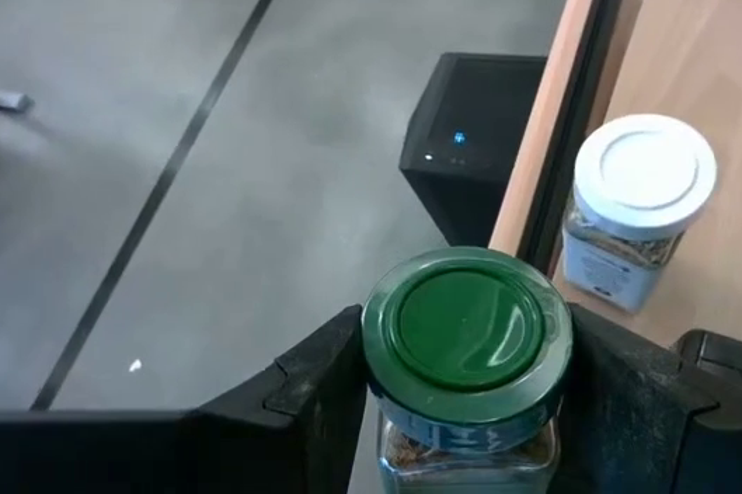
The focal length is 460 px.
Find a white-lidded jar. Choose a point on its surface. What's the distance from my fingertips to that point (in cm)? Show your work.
Where the fingertips would meet: at (467, 324), depth ≈ 11.0 cm
White-lidded jar: at (644, 164), depth ≈ 15.1 cm
Forward = object depth - fingertip depth = 15.1 - 11.0 = 4.1 cm
Right of the fingertips ≈ 6.3 cm
Down from the fingertips ≈ -4.6 cm
Straight-line distance = √(forward² + right² + down²) = √(4.1² + 6.3² + (-4.6)²) = 8.8 cm
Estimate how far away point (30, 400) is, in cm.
152.4
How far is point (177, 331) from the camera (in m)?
1.431
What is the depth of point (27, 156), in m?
2.059
